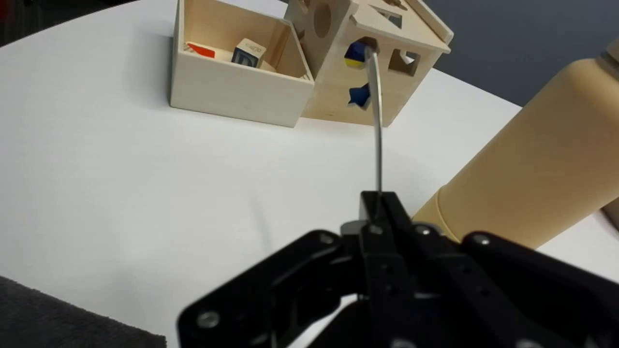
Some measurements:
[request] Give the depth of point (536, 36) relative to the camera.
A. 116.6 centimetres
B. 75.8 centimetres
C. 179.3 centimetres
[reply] A
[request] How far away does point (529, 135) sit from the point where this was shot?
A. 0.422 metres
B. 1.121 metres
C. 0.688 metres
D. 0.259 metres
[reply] D
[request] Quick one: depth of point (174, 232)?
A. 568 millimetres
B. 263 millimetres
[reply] B
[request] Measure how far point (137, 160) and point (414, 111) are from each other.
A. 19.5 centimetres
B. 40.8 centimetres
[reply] B
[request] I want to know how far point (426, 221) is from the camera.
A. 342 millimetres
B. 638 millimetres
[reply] A
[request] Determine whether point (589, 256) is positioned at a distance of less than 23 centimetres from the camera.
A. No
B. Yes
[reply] A
